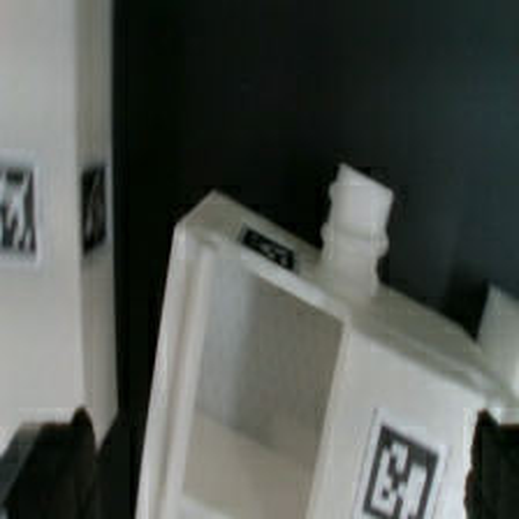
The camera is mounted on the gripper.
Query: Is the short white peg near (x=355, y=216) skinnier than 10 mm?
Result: No
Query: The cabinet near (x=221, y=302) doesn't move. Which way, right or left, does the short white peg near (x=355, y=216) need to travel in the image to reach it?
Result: Left
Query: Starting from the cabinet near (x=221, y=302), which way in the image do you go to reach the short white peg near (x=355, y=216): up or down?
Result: Up
